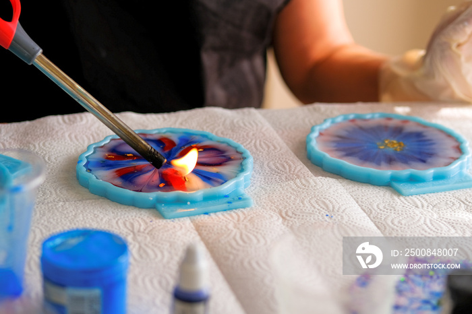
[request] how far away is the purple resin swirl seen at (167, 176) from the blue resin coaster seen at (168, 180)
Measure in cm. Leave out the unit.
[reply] 0.6
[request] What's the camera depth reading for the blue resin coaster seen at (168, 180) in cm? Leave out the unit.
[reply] 45.2
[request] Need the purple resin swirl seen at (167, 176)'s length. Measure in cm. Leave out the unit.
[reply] 9.6
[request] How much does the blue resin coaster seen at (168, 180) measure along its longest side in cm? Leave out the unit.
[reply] 10.3
